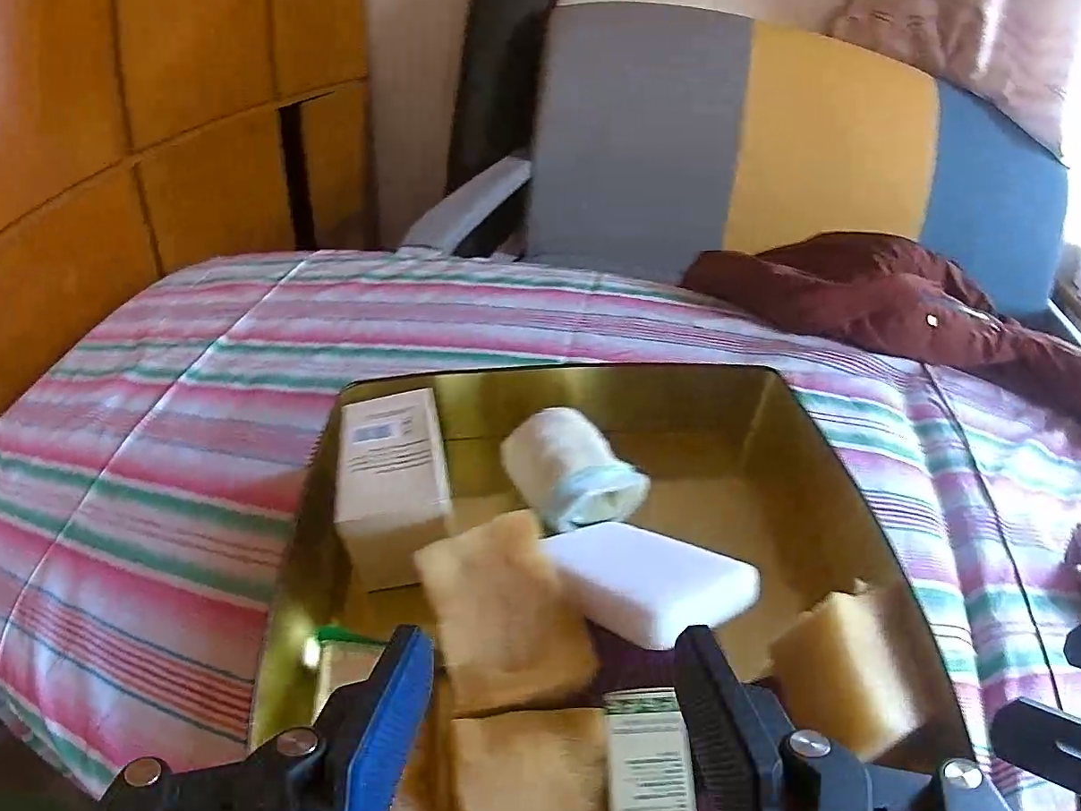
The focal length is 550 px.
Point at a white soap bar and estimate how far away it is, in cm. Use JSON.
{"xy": [650, 584], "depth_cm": 20.1}
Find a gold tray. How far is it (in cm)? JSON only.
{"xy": [811, 437], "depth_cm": 28.9}
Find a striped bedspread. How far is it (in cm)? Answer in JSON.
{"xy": [144, 437], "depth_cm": 34.4}
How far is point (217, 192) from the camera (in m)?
0.732
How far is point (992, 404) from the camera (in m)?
0.431
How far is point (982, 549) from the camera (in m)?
0.296
